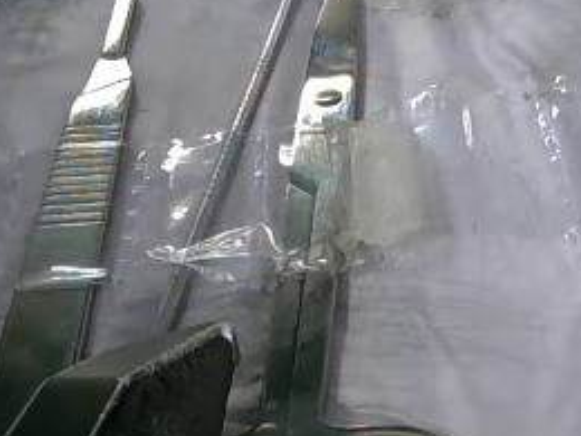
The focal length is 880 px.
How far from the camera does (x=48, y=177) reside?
0.458 feet

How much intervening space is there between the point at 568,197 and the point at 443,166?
2.0 centimetres

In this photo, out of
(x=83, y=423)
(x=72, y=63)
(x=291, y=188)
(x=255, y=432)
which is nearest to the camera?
(x=83, y=423)

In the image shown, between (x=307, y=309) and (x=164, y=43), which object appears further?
(x=164, y=43)

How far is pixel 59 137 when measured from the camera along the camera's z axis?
149mm

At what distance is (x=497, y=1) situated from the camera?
0.518 ft

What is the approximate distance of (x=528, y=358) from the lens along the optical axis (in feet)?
0.343

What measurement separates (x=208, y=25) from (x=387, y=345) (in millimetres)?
78

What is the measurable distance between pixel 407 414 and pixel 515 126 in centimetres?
5.0

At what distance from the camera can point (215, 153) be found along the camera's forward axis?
0.140 m

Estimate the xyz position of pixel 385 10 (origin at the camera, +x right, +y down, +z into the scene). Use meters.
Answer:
(0.018, -0.038, 0.163)

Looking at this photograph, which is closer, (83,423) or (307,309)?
(83,423)

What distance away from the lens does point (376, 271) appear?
0.117 metres

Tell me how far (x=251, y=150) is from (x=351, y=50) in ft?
0.086

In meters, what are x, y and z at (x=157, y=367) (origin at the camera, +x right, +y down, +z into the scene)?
(-0.012, 0.013, 0.080)

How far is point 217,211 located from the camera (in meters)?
0.131

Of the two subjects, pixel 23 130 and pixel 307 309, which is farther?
pixel 23 130

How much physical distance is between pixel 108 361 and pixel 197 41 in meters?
0.092

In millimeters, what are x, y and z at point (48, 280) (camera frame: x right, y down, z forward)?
(-32, 9, 123)

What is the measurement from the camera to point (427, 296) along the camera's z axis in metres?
0.113

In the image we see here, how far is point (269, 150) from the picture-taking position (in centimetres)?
13.8

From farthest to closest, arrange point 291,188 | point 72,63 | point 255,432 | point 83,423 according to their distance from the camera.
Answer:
point 72,63 > point 291,188 > point 255,432 > point 83,423
